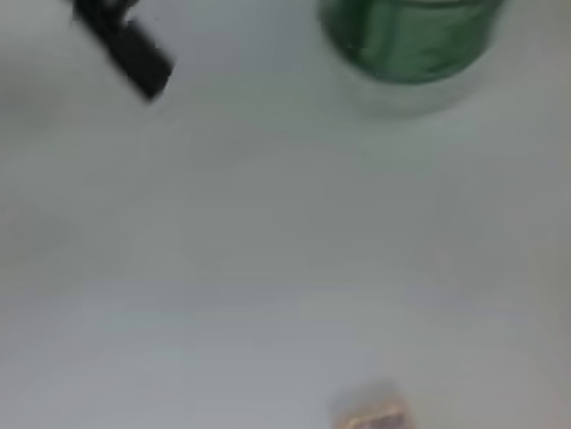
[request] distance camera pixel <363, 329>
[centimetres] Format: JSON
[reply] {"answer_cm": 33.9}
[request] Give me the range from the camera to pixel <268, 310>. [centimetres] Format: JSON
[reply] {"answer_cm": 34.0}
[request] From the camera, how far is pixel <85, 252>? [centimetres] Format: JSON
[reply] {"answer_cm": 34.4}
[request] What's the depth of pixel <263, 149> in this frame? [centimetres] Format: JSON
[reply] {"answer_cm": 35.8}
[request] Check: pixel <311, 45> nearer than 70cm to camera? Format: JSON
[reply] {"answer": true}
[request] Estimate depth: pixel <518, 47>. [centimetres] Format: JSON
[reply] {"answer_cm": 37.3}
[request] Report the depth value at pixel <75, 85>. [centimetres] Format: JSON
[reply] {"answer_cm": 36.4}
